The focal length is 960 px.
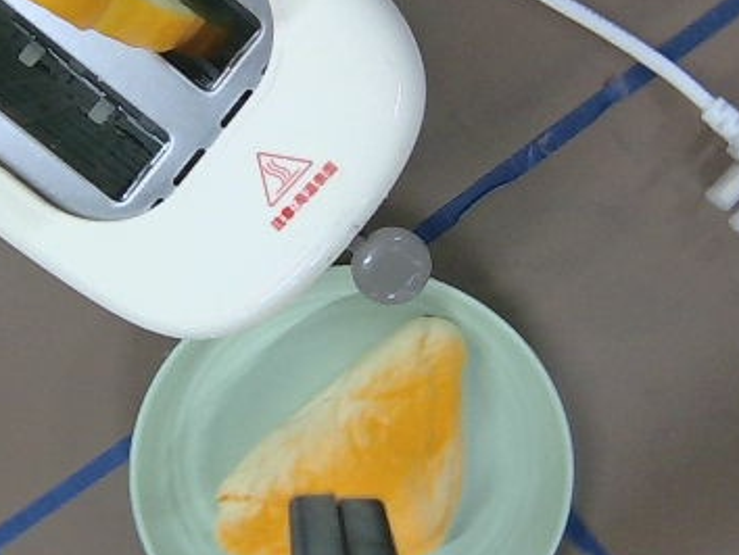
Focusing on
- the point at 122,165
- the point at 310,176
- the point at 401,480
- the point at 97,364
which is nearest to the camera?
the point at 310,176

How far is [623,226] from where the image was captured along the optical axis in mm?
445

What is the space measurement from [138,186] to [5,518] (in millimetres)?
259

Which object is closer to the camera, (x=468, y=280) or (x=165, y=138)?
(x=165, y=138)

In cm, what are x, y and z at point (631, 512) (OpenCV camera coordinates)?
(12.3, 11.0, 48.1)

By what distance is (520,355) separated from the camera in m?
0.437

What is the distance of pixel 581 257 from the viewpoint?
44.7cm

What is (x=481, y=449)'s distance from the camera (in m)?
0.464

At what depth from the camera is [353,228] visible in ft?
0.927

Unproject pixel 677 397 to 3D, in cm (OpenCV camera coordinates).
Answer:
(14.1, 5.5, 46.7)

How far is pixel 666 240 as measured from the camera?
1.469ft

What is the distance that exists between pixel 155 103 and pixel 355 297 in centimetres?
18.6

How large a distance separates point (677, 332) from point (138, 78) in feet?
0.961

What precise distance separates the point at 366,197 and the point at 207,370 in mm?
190

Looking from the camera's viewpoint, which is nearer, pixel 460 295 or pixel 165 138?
pixel 165 138

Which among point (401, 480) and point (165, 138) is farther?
point (401, 480)

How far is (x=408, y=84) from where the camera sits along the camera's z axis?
0.893ft

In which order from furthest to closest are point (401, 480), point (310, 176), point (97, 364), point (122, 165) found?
1. point (97, 364)
2. point (401, 480)
3. point (122, 165)
4. point (310, 176)

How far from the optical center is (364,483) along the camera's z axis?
1.365 feet

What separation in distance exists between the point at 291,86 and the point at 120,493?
0.270 meters

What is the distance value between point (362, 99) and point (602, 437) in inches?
10.27

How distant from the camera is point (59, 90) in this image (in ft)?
1.048

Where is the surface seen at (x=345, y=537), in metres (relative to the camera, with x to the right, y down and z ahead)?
(-0.004, 0.038, 0.145)
